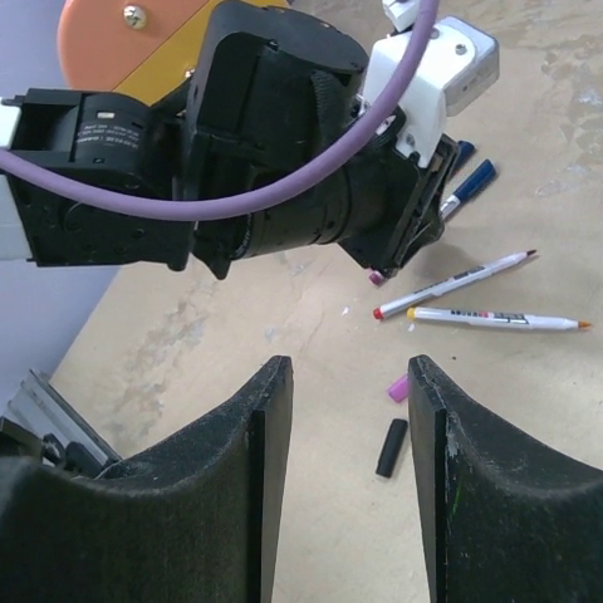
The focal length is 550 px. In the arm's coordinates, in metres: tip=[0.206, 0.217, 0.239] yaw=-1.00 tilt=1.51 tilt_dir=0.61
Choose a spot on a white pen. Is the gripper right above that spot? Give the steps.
White pen: at (484, 270)
Spot straight below the gripper: (568, 526)
Gap right in the picture ≈ -0.020 m
Gap up in the picture ≈ 0.182 m
Picture right, in the arm's axes = (cos(yaw), sin(yaw)) = (cos(-1.00), sin(-1.00)) = (0.540, -0.841)
Picture up, in the arm's axes = (-sin(yaw), cos(yaw)) = (0.841, 0.540)
Move = gap right × picture right + gap up × picture up = -0.020 × (0.540, -0.841) + 0.182 × (0.841, 0.540) = (0.142, 0.115) m
Target = tip + move = (0.206, 0.217) + (0.142, 0.115) = (0.348, 0.332) m
Distance to move = √(0.142² + 0.115²) = 0.183 m
Lined up (within 0.02 m)? 0.183 ≥ 0.02, so no
